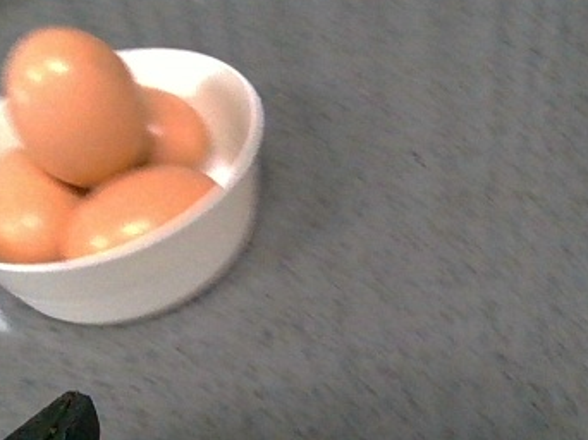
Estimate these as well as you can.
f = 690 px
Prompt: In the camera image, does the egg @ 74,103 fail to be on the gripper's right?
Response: yes

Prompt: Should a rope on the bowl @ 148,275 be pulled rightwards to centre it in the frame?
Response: yes

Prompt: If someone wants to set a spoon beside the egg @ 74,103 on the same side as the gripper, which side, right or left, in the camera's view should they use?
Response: right

